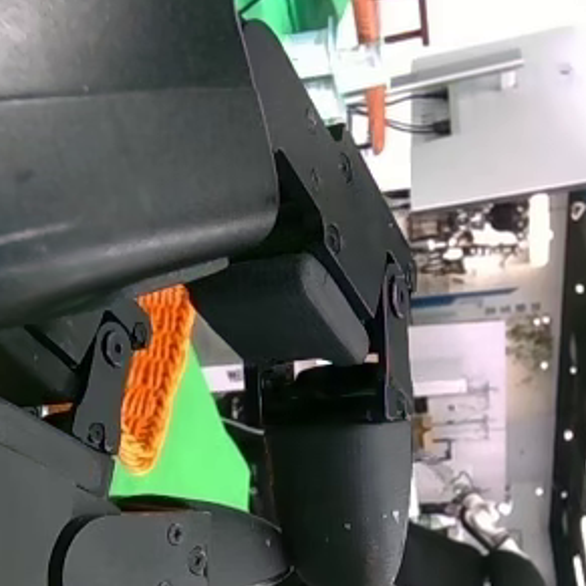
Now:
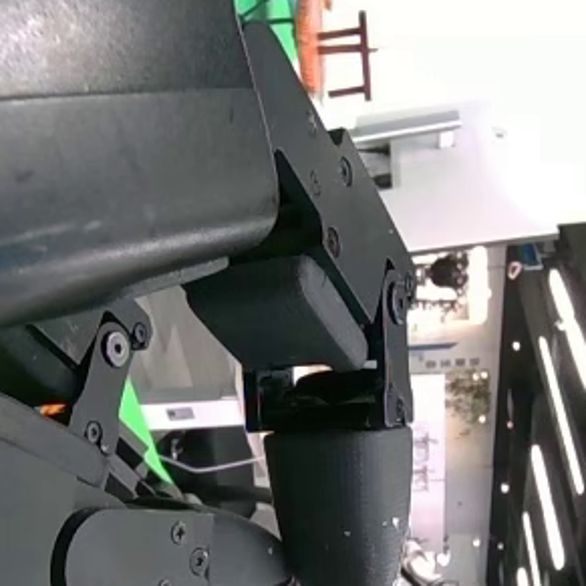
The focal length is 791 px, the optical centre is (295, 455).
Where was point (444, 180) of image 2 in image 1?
[504, 122]
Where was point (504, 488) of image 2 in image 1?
[567, 435]
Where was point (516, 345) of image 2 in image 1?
[579, 288]
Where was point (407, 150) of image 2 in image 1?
[467, 92]
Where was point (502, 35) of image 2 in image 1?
out of view
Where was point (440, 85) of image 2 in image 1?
[499, 21]
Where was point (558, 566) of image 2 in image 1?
out of view
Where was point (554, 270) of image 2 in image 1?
out of view
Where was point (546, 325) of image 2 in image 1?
out of view
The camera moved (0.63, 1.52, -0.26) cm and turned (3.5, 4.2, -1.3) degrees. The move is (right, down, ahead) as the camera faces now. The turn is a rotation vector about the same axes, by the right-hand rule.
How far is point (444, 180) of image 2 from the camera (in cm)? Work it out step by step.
In image 1: (504, 122)
Lens distortion: small
Corrected for the turn = (504, 122) rotated by (-3.5, -4.2, 1.3) degrees = (446, 186)
Parallax in y = 186 - 180 = 6 px, too small to triangulate
Depth by eye ~ 149.0 cm
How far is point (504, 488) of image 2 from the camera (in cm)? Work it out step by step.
In image 1: (567, 435)
Lens distortion: small
Corrected for the turn = (567, 435) rotated by (-3.5, -4.2, 1.3) degrees = (504, 489)
Parallax in y = 489 - 488 = 1 px, too small to triangulate
Depth by eye ~ 634.3 cm
